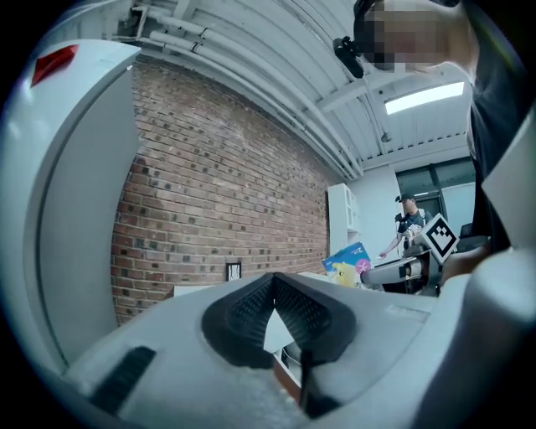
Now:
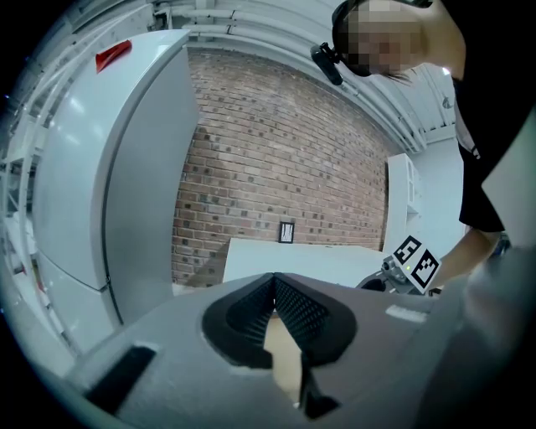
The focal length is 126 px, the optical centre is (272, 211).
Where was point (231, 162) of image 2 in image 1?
[170, 202]
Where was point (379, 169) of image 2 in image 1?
[320, 198]
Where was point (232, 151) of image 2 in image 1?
[172, 188]
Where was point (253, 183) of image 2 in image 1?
[194, 225]
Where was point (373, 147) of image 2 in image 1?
[315, 179]
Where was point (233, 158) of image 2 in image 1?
[172, 197]
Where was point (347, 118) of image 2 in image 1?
[292, 153]
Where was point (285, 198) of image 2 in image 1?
[229, 238]
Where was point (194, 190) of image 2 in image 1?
[130, 234]
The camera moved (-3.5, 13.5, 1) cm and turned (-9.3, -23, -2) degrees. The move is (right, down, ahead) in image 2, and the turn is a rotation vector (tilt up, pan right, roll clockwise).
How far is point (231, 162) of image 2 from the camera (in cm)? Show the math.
In image 1: (170, 202)
Lens distortion: too large to triangulate
Estimated depth ≈ 79.3 cm
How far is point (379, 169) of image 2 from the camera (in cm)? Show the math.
In image 1: (320, 198)
Lens distortion: too large to triangulate
Estimated depth ≈ 131.9 cm
